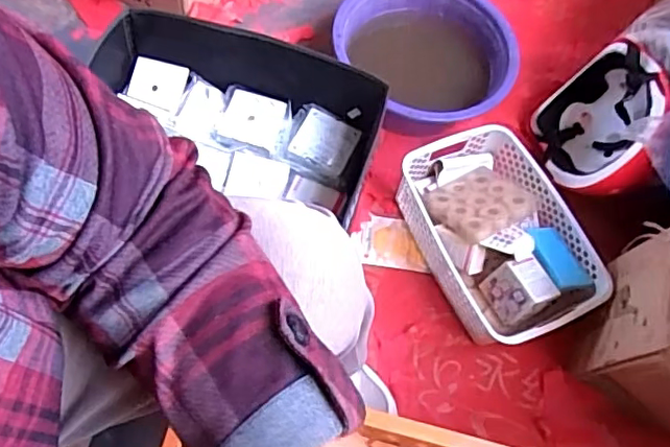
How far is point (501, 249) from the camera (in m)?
0.800
